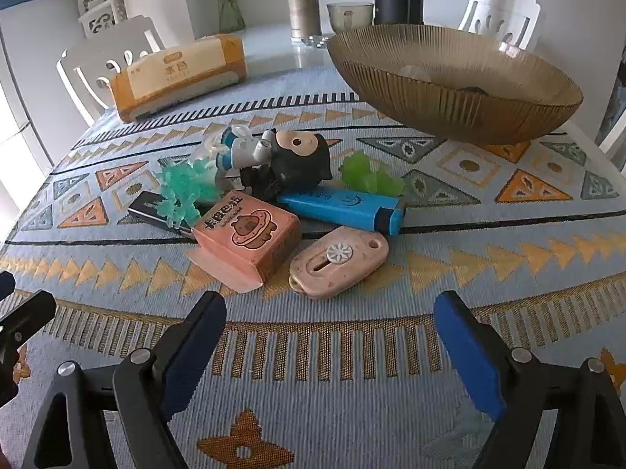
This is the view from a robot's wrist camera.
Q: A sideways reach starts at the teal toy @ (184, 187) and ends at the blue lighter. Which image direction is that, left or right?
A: right
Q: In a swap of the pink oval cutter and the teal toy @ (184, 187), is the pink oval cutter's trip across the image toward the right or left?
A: left
